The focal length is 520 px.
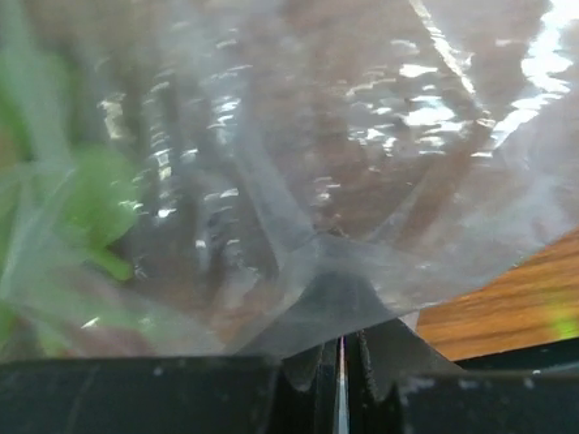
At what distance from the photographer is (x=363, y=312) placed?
10.3cm

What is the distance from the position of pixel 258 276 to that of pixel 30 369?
105 millimetres

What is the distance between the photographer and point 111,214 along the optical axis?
0.126 meters

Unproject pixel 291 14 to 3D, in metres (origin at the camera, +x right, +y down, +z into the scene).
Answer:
(0.000, -0.040, 0.101)

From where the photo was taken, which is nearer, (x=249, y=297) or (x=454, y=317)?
(x=249, y=297)

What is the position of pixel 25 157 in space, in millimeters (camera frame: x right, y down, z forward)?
(-56, -13, 115)

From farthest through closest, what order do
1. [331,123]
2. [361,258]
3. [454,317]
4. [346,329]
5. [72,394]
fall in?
[454,317]
[361,258]
[331,123]
[346,329]
[72,394]

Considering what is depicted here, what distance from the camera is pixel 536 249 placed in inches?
5.85

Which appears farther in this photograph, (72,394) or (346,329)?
(346,329)

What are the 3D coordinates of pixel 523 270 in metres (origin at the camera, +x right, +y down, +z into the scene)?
(0.076, 0.017, 0.159)

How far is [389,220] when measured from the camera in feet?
0.432

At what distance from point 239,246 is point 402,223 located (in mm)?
43

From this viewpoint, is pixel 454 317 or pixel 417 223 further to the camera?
pixel 454 317

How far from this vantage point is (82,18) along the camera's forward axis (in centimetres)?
10.1

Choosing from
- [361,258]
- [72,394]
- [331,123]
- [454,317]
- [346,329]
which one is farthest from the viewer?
[454,317]

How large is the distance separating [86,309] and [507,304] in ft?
0.437

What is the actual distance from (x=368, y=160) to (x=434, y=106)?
20 millimetres

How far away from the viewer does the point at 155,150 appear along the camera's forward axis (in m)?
0.117

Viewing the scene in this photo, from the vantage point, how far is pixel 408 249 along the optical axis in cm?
13.8

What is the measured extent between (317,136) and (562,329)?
0.135 m

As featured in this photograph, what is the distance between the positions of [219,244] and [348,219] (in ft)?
0.110

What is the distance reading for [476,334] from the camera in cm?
18.3

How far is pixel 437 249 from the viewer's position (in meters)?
0.139
